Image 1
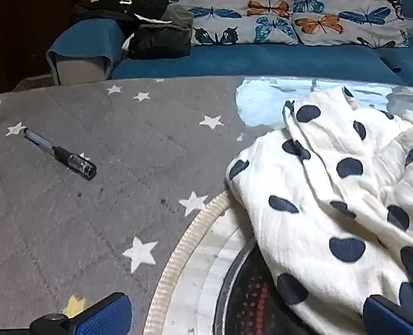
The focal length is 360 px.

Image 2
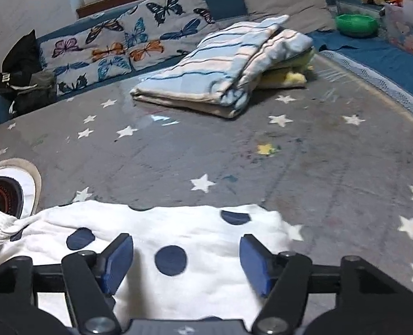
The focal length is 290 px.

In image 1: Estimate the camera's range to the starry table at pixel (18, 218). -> About 279 millimeters
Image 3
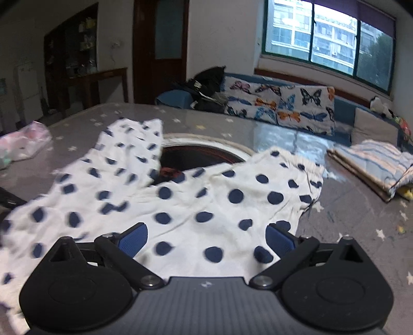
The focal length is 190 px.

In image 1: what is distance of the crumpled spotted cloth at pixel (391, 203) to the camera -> About 214 millimeters
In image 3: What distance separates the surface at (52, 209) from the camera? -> About 187 millimeters
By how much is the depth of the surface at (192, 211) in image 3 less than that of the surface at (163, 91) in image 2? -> 167 millimeters
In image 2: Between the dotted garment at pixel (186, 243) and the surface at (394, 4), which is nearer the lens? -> The dotted garment at pixel (186, 243)
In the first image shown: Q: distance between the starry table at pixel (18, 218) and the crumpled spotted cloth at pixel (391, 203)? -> About 293 millimeters
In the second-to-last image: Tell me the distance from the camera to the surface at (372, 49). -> About 1280 millimeters
